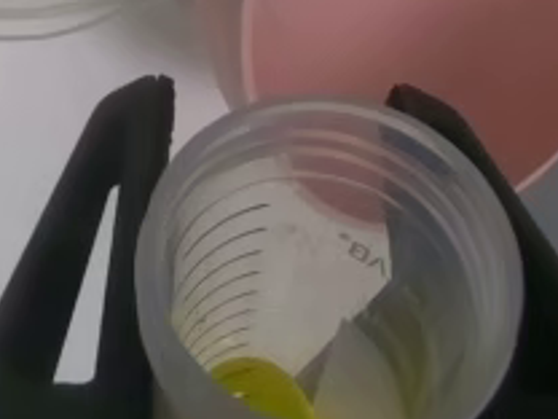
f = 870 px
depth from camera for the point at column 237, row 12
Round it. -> 18 centimeters.
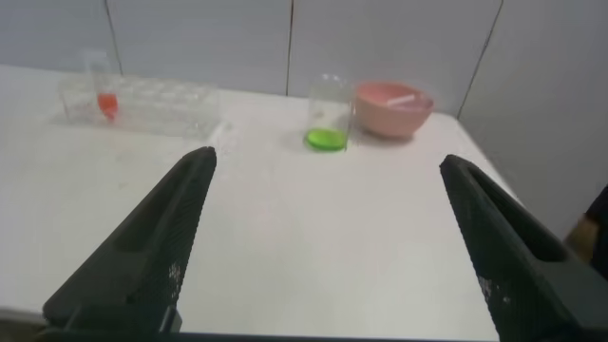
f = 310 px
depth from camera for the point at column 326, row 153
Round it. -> 51 centimeters.
